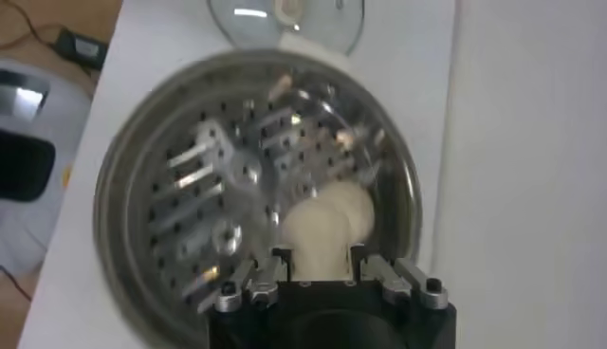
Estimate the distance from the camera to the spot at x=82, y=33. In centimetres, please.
112.4 centimeters.
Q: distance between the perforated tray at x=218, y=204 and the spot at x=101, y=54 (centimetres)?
111.6 centimeters.
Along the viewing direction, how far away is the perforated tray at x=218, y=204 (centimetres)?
33.4 centimeters.
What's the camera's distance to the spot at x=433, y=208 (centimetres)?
56.9 centimeters.
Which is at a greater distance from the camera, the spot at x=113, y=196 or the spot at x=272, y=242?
The spot at x=272, y=242.
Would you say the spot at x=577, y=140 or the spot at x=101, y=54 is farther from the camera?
The spot at x=101, y=54.
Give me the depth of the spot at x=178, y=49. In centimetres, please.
49.4 centimeters.
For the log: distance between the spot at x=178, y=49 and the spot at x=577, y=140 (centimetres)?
67.5 centimeters.
